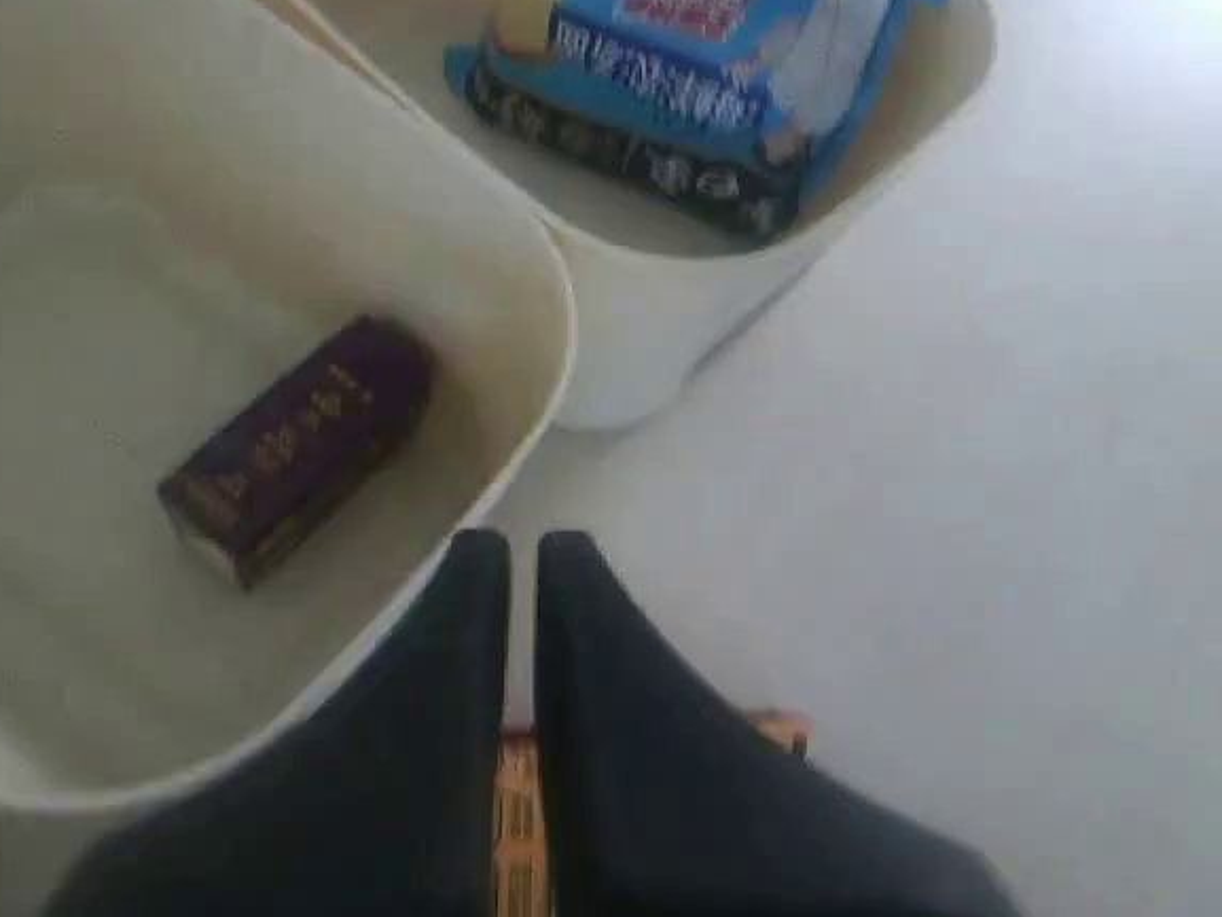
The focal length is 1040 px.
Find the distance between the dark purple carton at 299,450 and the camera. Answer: The estimated depth of the dark purple carton at 299,450 from the camera is 324 mm.
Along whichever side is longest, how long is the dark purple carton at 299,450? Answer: Along its longest axis, the dark purple carton at 299,450 measures 93 mm.
